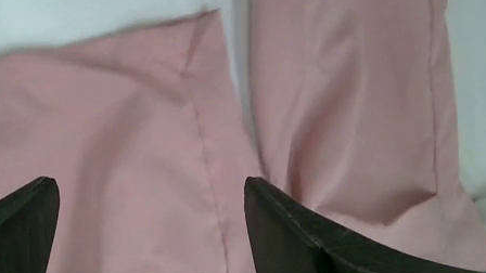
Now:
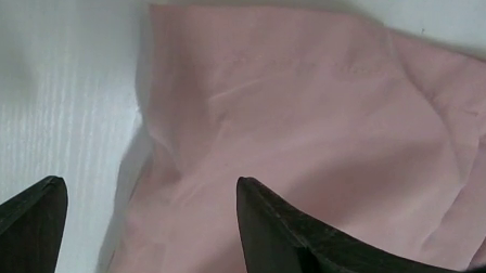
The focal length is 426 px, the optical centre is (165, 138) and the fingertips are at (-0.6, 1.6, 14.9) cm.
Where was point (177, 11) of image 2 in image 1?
out of view
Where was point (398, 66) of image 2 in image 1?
[78, 63]
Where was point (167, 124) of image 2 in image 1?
out of view
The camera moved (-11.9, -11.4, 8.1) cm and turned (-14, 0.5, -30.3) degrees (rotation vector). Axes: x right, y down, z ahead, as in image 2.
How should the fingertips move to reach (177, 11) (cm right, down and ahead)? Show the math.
Same point in image 1: out of view, so can't triangulate
Depth ≈ 16.4 cm
Right of the camera = (x − centre x) × depth / focal length = (177 − 165) × 16.4 / 426 = 0.5 cm
Down from the camera = (y − centre y) × depth / focal length = (11 − 138) × 16.4 / 426 = -4.9 cm
Offset = (right, down, depth) − fingertips = (0.5, -4.9, 16.4) − (-0.6, 1.6, 14.9) = (1.1, -6.5, 1.5) cm
If I closed now, would that point be between the fingertips? no
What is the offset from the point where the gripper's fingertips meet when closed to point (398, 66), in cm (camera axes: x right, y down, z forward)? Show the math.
Same point in image 1: (78, 63)
Lens distortion: small
Without the rotation = (78, 63) rotated by (14, -0.5, 30.3) degrees = (149, -86)
Shift in x = 149 − 398 = -249 px
Pixels from centre = 149 − 165 = -16 px
Depth = (focal length × move right − pixels from centre × move ahead) / shift = (426 × (-11.9) − (-16) × 8.1) / (-249) = (-5069.4 − (-129.6)) / (-249) = -4939.8 / (-249) = 19.8 cm
Right of the camera = (x − centre x) × depth / focal length = (398 − 165) × 19.8 / 426 = 10.8 cm
Down from the camera = (y − centre y) × depth / focal length = (66 − 138) × 19.8 / 426 = -3.3 cm
Offset = (right, down, depth) − fingertips = (10.8, -3.3, 19.8) − (-0.6, 1.6, 14.9) = (11.4, -4.9, 4.9) cm
If I closed now, would that point be between the fingertips? no
